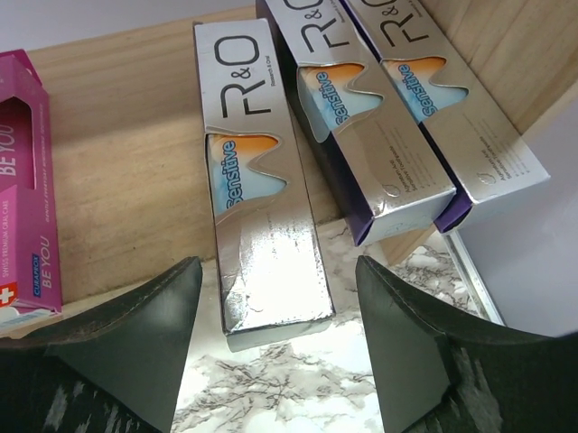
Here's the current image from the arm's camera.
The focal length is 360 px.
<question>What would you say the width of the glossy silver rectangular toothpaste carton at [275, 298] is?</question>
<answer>1.9 inches.</answer>
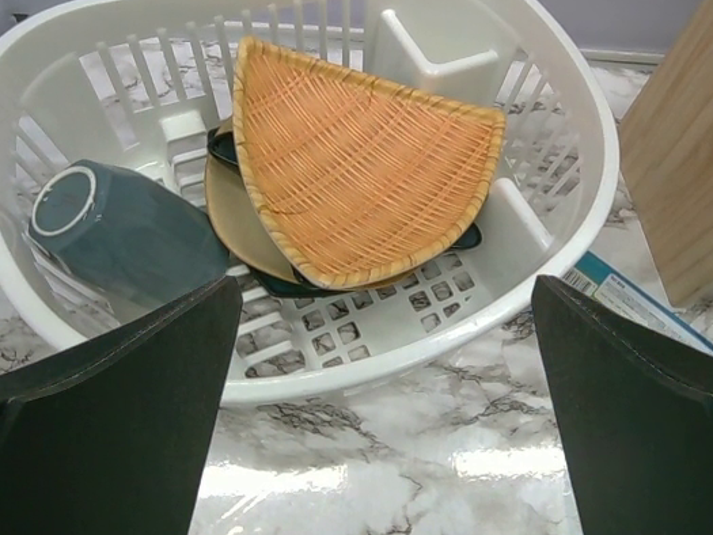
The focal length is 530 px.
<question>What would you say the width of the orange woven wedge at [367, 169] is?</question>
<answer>7.2 inches.</answer>
